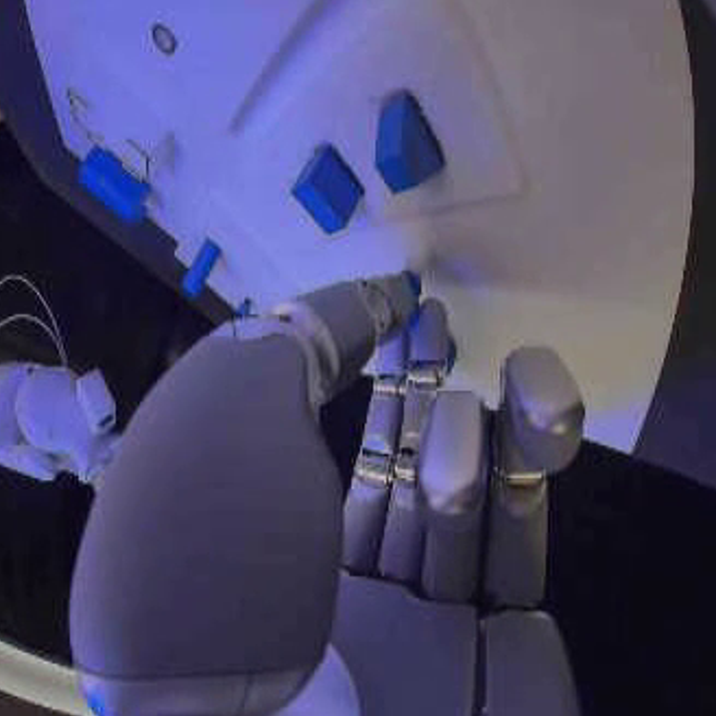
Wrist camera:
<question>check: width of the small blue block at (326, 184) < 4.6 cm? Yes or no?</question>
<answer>Yes.</answer>
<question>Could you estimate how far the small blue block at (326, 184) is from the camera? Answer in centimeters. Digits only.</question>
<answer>9.8</answer>
